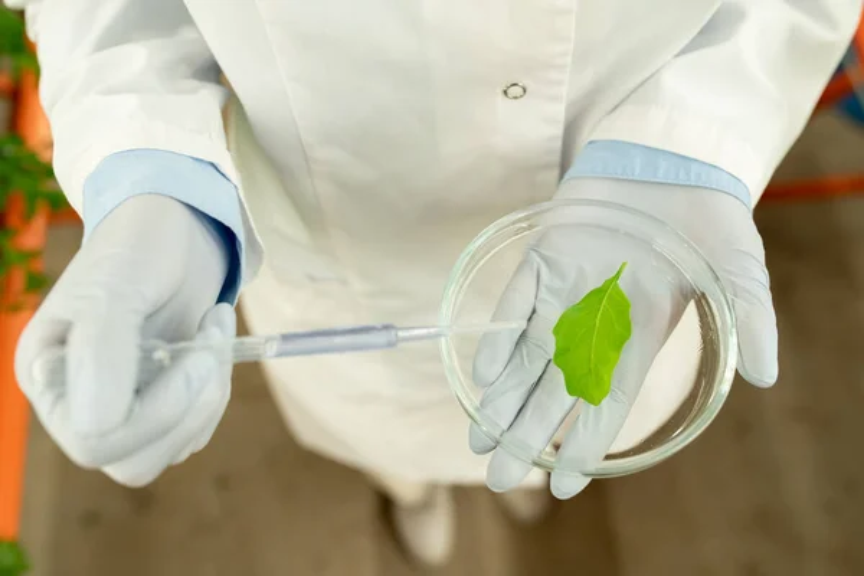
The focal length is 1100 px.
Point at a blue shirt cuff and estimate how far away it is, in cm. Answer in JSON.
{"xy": [653, 167], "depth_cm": 47.5}
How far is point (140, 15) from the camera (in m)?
0.481
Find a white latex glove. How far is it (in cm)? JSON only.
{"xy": [648, 323], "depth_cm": 46.5}
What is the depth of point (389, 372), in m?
0.607
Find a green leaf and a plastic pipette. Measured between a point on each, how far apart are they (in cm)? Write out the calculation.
Green leaf: pixel (594, 340), depth ~ 42.9 cm
Plastic pipette: pixel (280, 347), depth ~ 42.2 cm
Gap across the image ~ 12.2 cm
Depth gap = 42.9 - 42.2 = 0.7 cm
Distance = sqrt(gap across the image**2 + depth gap**2) = sqrt(12.2**2 + 0.7**2) = 12.2 cm
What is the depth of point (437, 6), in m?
0.431
